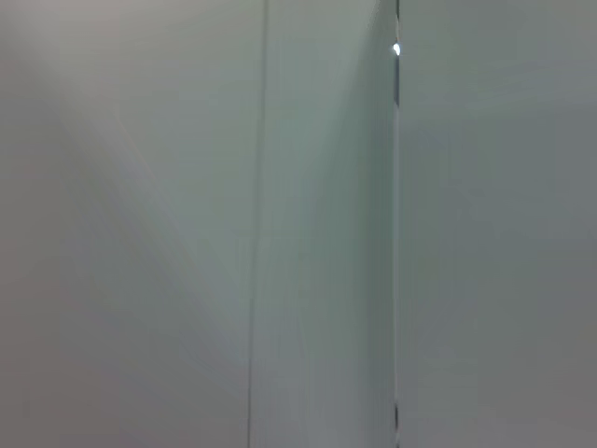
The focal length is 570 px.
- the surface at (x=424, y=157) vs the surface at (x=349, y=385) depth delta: 6.7 inches
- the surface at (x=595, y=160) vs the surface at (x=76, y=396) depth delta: 15.9 inches
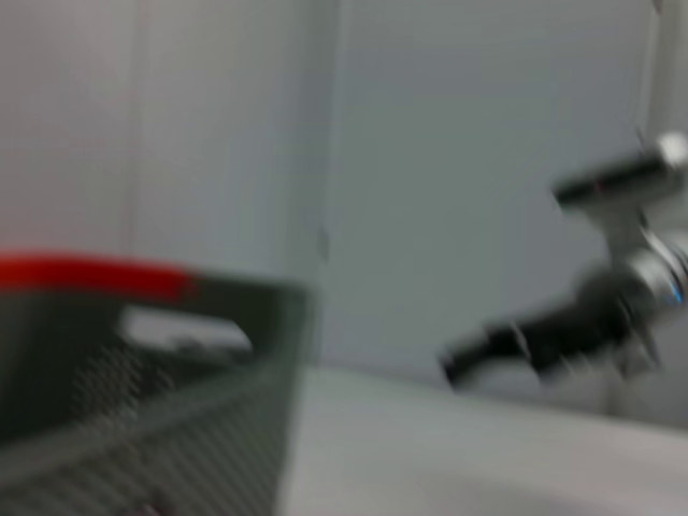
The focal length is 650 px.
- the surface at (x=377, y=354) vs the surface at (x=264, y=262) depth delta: 5.2 inches
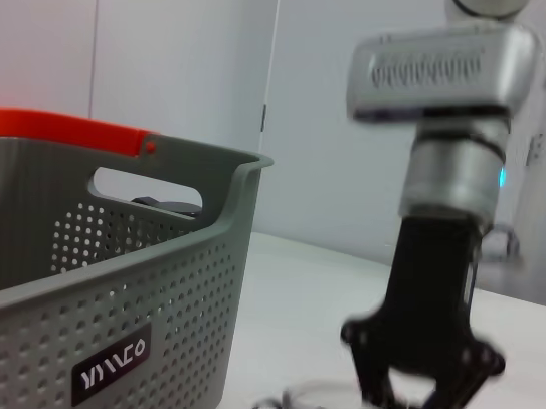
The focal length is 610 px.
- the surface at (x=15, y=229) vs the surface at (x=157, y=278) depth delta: 8.0 inches
